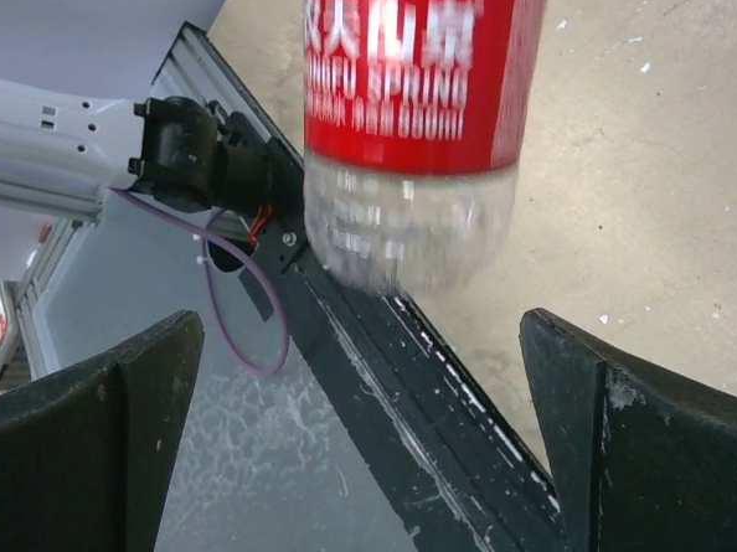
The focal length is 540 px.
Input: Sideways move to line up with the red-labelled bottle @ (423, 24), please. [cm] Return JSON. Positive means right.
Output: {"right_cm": 1.4}
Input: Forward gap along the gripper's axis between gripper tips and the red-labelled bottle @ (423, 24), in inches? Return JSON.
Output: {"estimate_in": 1.2}
